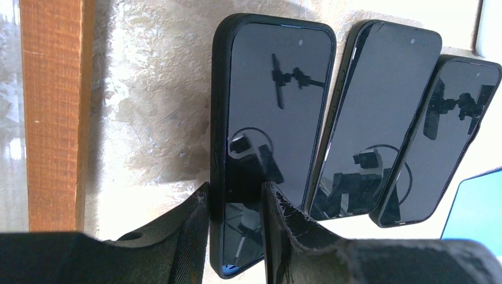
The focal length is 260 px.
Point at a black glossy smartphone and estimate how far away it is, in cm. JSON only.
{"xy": [392, 50], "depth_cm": 15.6}
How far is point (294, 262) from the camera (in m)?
0.062
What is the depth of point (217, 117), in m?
0.131
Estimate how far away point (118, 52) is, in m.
0.117
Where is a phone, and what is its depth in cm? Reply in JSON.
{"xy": [274, 51], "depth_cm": 12.6}
